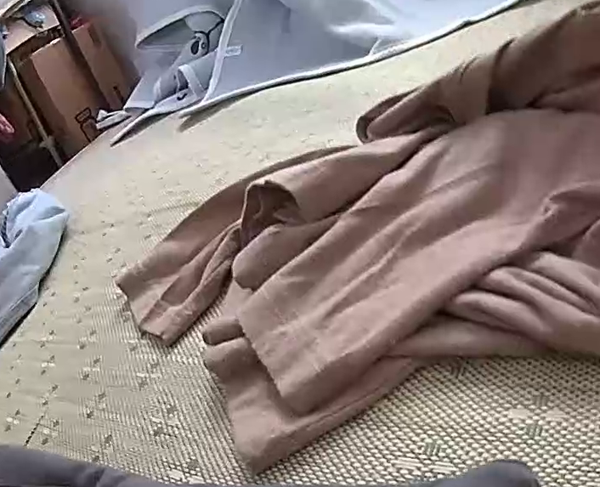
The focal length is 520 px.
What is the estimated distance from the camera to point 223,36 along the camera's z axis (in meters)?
0.885

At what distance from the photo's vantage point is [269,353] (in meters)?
0.205

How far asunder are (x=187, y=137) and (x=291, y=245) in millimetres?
468

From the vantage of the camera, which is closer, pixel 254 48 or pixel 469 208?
pixel 469 208

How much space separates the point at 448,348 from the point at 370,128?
0.590 ft

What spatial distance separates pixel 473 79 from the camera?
260mm

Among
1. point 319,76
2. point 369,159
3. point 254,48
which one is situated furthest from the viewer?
point 254,48

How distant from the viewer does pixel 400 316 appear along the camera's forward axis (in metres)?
0.185

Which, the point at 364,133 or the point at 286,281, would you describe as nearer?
the point at 286,281

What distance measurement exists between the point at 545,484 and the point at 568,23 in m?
0.207

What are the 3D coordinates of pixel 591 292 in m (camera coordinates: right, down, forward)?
(0.094, 0.012, 0.151)

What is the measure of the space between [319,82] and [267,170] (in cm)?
32.7

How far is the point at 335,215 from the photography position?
25.8 centimetres

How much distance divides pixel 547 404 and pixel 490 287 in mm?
48

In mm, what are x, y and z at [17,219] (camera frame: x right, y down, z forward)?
(-388, -61, 649)

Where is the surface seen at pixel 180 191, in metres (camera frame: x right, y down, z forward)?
(-0.112, -0.053, 0.485)

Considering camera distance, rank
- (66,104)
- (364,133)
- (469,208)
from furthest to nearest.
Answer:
(66,104) > (364,133) > (469,208)

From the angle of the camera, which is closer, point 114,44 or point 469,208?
point 469,208

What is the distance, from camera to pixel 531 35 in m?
0.229

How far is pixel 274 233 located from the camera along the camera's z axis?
0.825ft

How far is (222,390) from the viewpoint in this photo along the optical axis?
225mm

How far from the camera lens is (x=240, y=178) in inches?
17.29

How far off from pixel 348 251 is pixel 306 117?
30.1cm
